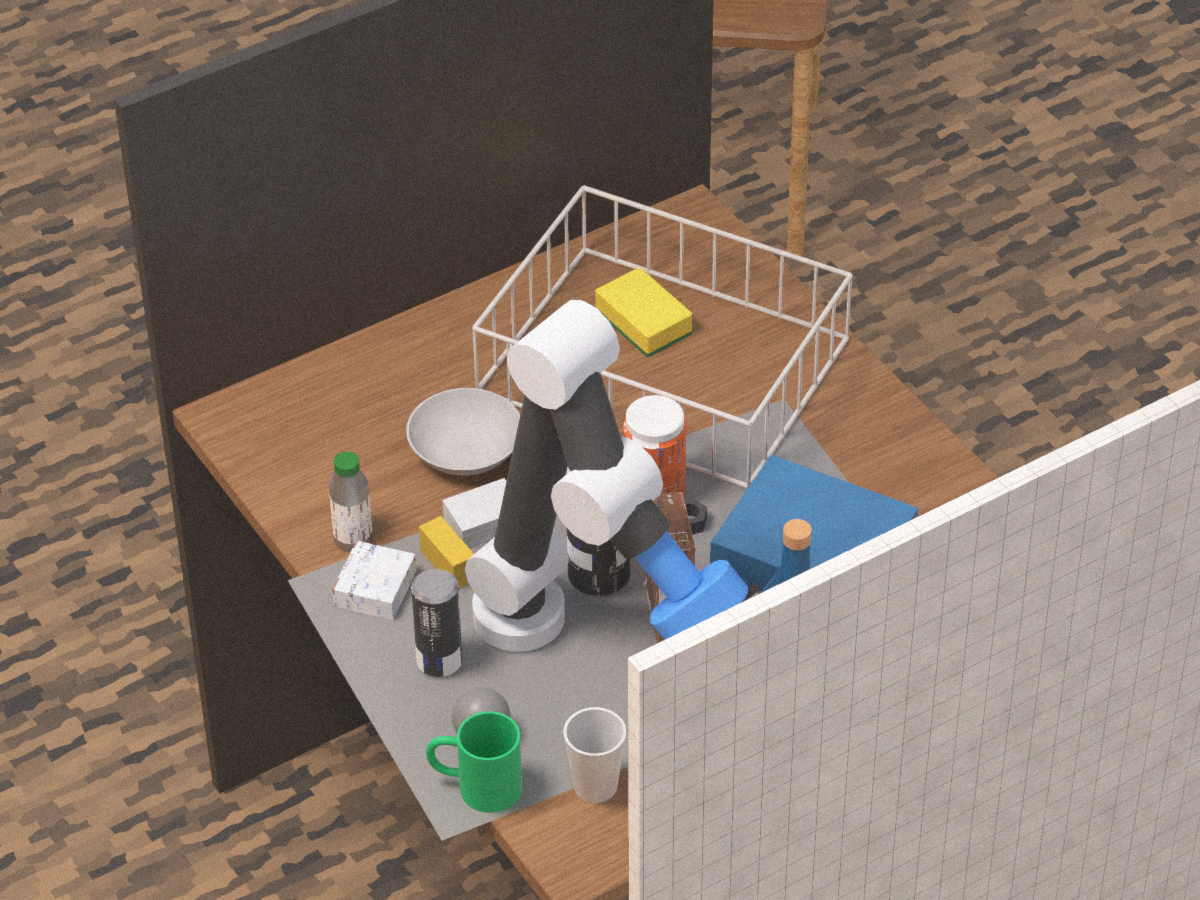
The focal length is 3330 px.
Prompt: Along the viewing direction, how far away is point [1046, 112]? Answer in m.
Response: Roughly 5.7 metres from the viewpoint.

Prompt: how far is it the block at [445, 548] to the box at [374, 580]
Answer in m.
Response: Somewhere around 0.1 metres.

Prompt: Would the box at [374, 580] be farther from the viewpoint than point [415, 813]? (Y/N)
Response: N

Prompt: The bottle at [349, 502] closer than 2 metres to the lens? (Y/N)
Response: N

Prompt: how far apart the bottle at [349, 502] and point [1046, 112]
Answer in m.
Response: It's about 2.2 metres.

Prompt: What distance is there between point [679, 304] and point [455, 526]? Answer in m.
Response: approx 0.5 metres

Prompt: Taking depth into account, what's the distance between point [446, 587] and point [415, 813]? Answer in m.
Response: Roughly 1.0 metres.

